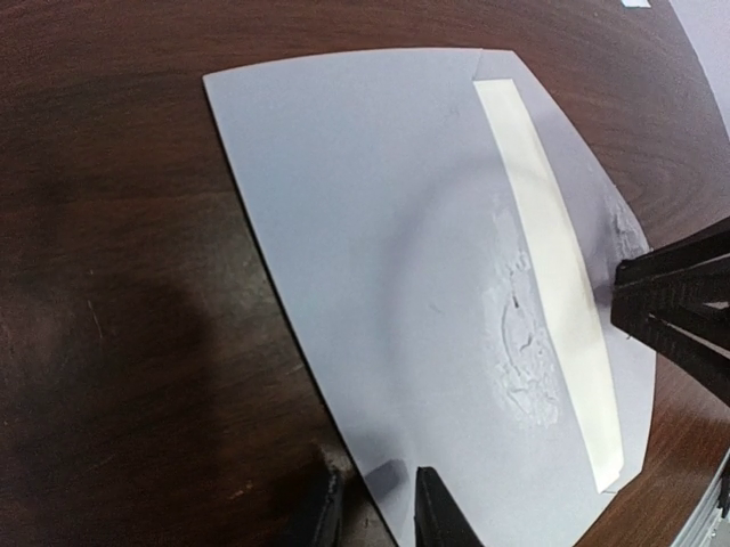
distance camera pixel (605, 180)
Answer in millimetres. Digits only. 161
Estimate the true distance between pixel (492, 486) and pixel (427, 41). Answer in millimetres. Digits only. 162
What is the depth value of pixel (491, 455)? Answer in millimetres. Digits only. 117
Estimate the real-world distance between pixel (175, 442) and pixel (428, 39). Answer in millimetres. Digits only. 154
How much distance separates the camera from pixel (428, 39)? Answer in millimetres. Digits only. 123
